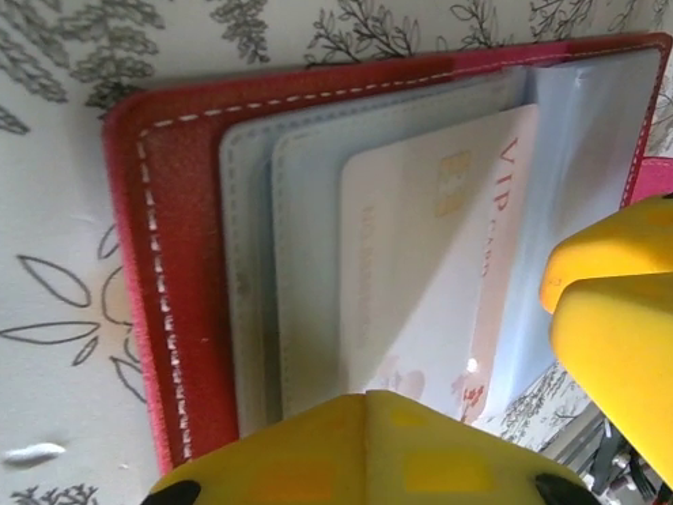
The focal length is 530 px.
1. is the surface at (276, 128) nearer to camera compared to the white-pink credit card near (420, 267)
Yes.
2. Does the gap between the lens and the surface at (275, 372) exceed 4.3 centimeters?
Yes.
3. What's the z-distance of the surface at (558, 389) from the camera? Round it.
It's about 22 centimeters away.
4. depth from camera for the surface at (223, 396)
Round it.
I'd estimate 8 centimeters.
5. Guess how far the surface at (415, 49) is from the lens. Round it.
Approximately 9 centimeters.
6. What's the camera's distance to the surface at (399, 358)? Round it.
It's about 11 centimeters away.
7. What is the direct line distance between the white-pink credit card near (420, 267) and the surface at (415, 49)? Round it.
It's about 4 centimeters.
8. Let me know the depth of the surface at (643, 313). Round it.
I'd say 8 centimeters.
